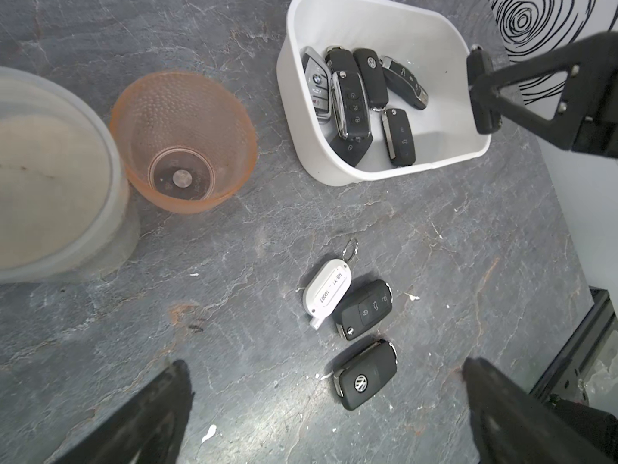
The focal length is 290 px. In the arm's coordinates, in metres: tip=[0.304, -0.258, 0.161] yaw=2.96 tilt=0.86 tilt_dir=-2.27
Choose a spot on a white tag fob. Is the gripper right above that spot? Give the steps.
White tag fob: pixel (328, 288)
Where the gripper would land: (227, 323)
Gap right in the picture ~ 0.083 m
Gap up in the picture ~ 0.025 m
Picture right, in the arm's axes = (cos(yaw), sin(yaw)) = (cos(2.96), sin(2.96)) = (-0.984, 0.181)
Picture up, in the arm's axes = (-sin(yaw), cos(yaw)) = (-0.181, -0.984)
Move = gap right * picture right + gap up * picture up = 0.083 * (-0.984, 0.181) + 0.025 * (-0.181, -0.984) = (-0.086, -0.010) m
Goal = tip + move = (0.304, -0.258) + (-0.086, -0.010) = (0.218, -0.268) m
Length of the move = sqrt((-0.086)**2 + (-0.010)**2) = 0.087 m
Lined up (within 0.02 m)? 0.087 >= 0.02, so no
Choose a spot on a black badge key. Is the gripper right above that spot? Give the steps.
Black badge key: pixel (365, 374)
Where the gripper would land: (227, 323)
Gap right in the picture ~ 0.119 m
Gap up in the picture ~ -0.044 m
Picture right, in the arm's axes = (cos(yaw), sin(yaw)) = (cos(2.96), sin(2.96)) = (-0.984, 0.181)
Picture up, in the arm's axes = (-sin(yaw), cos(yaw)) = (-0.181, -0.984)
Move = gap right * picture right + gap up * picture up = 0.119 * (-0.984, 0.181) + (-0.044) * (-0.181, -0.984) = (-0.109, 0.065) m
Goal = tip + move = (0.304, -0.258) + (-0.109, 0.065) = (0.195, -0.193) m
Length of the move = sqrt((-0.109)**2 + 0.065**2) = 0.127 m
Lined up (within 0.02 m)? 0.127 >= 0.02, so no
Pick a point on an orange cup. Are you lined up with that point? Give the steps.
Orange cup: pixel (183, 144)
Where the gripper would land: (227, 323)
Gap right in the picture ~ -0.045 m
Gap up in the picture ~ 0.128 m
Picture right, in the arm's axes = (cos(yaw), sin(yaw)) = (cos(2.96), sin(2.96)) = (-0.984, 0.181)
Picture up, in the arm's axes = (-sin(yaw), cos(yaw)) = (-0.181, -0.984)
Move = gap right * picture right + gap up * picture up = -0.045 * (-0.984, 0.181) + 0.128 * (-0.181, -0.984) = (0.021, -0.134) m
Goal = tip + move = (0.304, -0.258) + (0.021, -0.134) = (0.325, -0.392) m
Length of the move = sqrt(0.021**2 + (-0.134)**2) = 0.136 m
Lined up (within 0.02 m)? 0.136 >= 0.02, so no
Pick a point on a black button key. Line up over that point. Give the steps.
Black button key: pixel (365, 310)
Where the gripper would land: (227, 323)
Gap right in the picture ~ 0.120 m
Gap up in the picture ~ 0.007 m
Picture right, in the arm's axes = (cos(yaw), sin(yaw)) = (cos(2.96), sin(2.96)) = (-0.984, 0.181)
Picture up, in the arm's axes = (-sin(yaw), cos(yaw)) = (-0.181, -0.984)
Move = gap right * picture right + gap up * picture up = 0.120 * (-0.984, 0.181) + 0.007 * (-0.181, -0.984) = (-0.119, 0.015) m
Goal = tip + move = (0.304, -0.258) + (-0.119, 0.015) = (0.185, -0.243) m
Length of the move = sqrt((-0.119)**2 + 0.015**2) = 0.120 m
Lined up before the move (within 0.02 m)? 0.120 >= 0.02, so no
